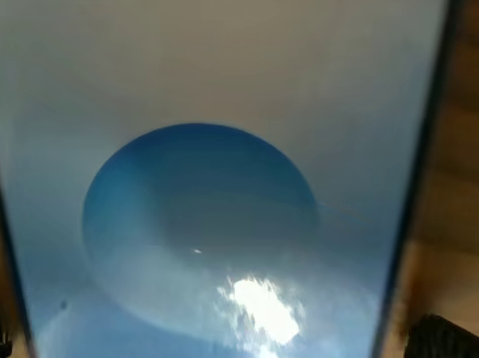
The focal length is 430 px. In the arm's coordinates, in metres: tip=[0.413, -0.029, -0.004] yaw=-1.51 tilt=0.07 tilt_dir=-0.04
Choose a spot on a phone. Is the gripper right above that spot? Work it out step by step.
Phone: pixel (202, 200)
Going straight down, the gripper lands at: (201, 339)
Offset right in the image ~ 0.000 m
Offset up in the image ~ 0.037 m
Image right, in the arm's axes = (cos(yaw), sin(yaw)) = (cos(-1.51), sin(-1.51)) = (0.061, -0.998)
Image up, in the arm's axes = (-sin(yaw), cos(yaw)) = (0.998, 0.061)
Move = offset right * image right + offset up * image up = 0.000 * (0.061, -0.998) + 0.037 * (0.998, 0.061) = (0.037, 0.002) m
New position = tip + move = (0.413, -0.029) + (0.037, 0.002) = (0.450, -0.027) m
Distance to move = sqrt(0.037**2 + 0.002**2) = 0.037 m
Lined up (within 0.02 m)? 0.037 >= 0.02, so no
